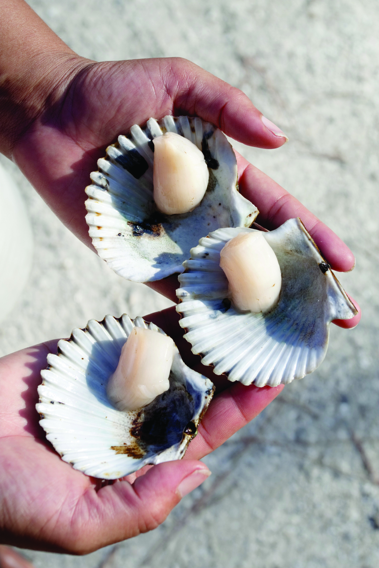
> To grasp the scallop near [270, 330], what opening width is needed, in cm? Number only.
6.5
